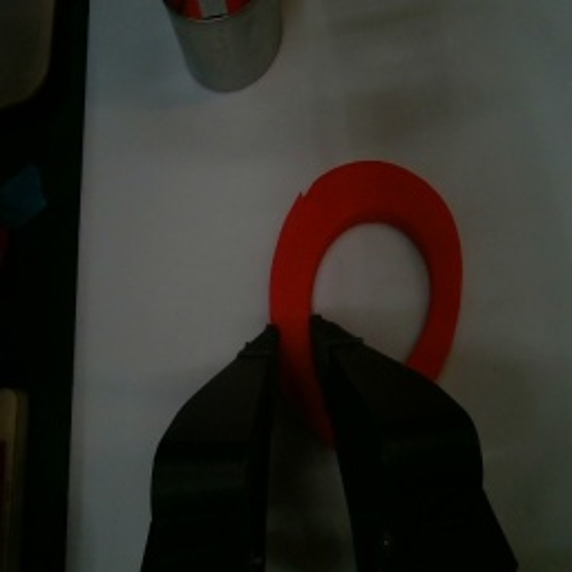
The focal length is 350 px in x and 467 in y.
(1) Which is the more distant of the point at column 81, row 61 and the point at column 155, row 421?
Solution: It's the point at column 81, row 61.
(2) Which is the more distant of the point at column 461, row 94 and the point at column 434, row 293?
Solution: It's the point at column 461, row 94.
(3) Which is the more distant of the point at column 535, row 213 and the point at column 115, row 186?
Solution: It's the point at column 115, row 186.
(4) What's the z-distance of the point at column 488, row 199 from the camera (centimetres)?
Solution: Looks like 15.4 centimeters.
